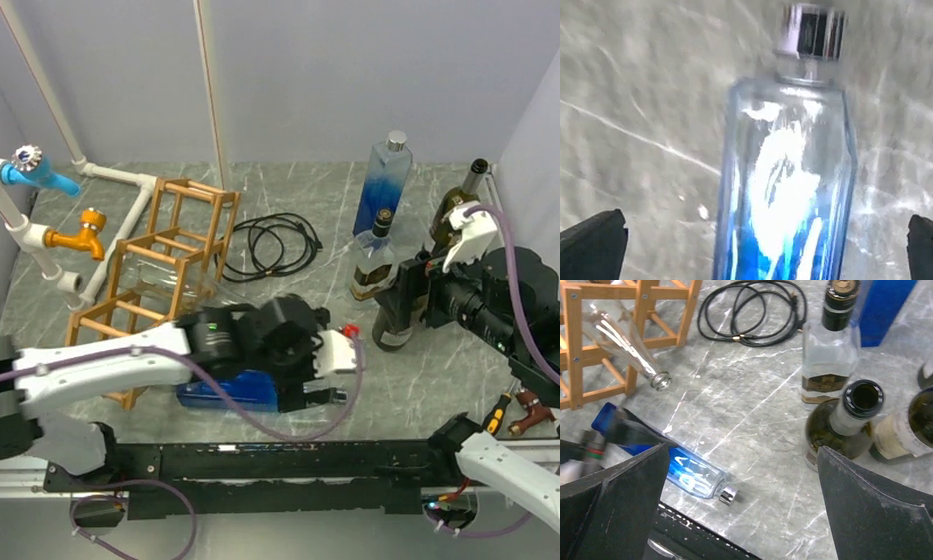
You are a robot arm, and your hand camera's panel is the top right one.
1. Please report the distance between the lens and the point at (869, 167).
The depth is 26.5 centimeters.
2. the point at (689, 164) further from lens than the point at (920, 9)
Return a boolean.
true
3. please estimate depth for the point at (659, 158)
It's roughly 29.0 centimeters from the lens.
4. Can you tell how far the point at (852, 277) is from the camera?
It's roughly 27.6 centimeters from the lens.
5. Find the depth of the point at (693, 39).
Looks like 27.5 centimeters.
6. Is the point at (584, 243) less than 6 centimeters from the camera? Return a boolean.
false
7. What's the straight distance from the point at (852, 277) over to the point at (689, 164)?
Looks like 11.5 centimeters.
